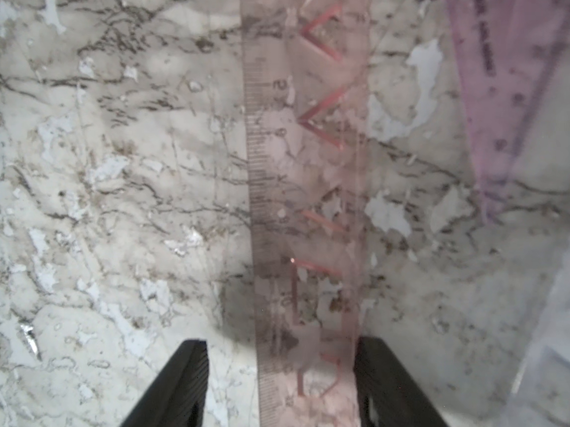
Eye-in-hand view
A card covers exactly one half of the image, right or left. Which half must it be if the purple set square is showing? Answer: left
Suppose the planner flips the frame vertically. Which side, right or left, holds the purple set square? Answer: right
